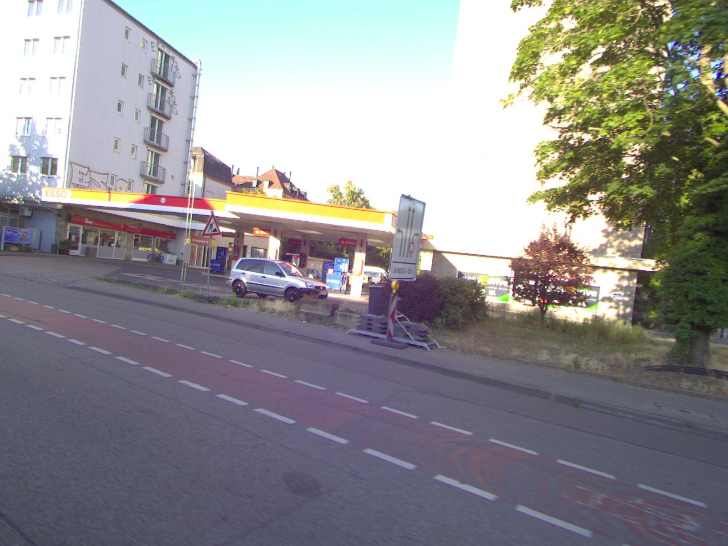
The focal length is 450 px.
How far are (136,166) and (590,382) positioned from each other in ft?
124

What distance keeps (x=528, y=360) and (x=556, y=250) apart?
7483mm

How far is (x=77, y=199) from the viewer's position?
2837cm

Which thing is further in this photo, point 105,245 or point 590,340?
point 105,245

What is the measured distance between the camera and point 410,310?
12.6m

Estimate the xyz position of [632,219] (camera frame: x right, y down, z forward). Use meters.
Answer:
(8.52, -1.65, 14.74)

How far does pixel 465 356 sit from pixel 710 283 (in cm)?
532

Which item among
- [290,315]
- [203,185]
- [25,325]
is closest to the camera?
[25,325]

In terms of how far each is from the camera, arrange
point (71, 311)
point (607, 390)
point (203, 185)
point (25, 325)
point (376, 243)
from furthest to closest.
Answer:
point (203, 185)
point (376, 243)
point (71, 311)
point (607, 390)
point (25, 325)

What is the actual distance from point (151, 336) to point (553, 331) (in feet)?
47.1

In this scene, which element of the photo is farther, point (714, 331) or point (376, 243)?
point (376, 243)

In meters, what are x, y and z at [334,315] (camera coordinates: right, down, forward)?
(-0.88, 1.20, 13.30)

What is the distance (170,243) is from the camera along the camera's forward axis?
137 feet

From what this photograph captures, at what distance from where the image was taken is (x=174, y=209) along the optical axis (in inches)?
1031

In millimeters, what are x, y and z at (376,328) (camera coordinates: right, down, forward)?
(326, 1351, 11370)

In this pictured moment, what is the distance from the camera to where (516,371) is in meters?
9.47

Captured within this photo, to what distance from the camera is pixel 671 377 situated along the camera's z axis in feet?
32.0

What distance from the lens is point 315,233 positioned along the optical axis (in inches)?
1166

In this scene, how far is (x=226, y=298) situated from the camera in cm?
1621

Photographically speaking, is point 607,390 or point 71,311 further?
point 71,311

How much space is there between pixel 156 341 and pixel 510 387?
647 centimetres

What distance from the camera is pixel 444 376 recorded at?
881 cm

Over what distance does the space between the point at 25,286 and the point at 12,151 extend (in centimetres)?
2483
